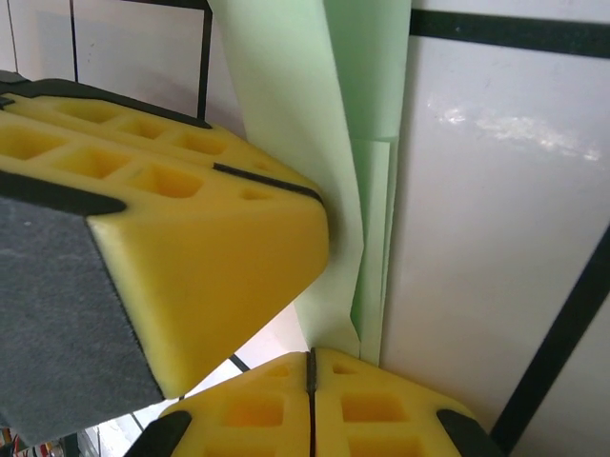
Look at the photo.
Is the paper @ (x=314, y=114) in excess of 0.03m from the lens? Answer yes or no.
yes
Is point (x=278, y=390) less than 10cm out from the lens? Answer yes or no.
yes
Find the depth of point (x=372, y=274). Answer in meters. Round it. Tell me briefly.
The distance between the lens and point (x=372, y=274) is 0.08m.
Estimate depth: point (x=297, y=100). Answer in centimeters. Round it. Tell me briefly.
The distance from the camera to point (x=297, y=100) is 8cm.
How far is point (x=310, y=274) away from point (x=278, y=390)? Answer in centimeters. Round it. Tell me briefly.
The Euclidean distance from point (x=310, y=274) to point (x=278, y=390) measures 2cm.
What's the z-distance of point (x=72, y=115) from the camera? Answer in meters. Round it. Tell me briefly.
Relative to the camera, point (x=72, y=115) sits at a depth of 0.08m.
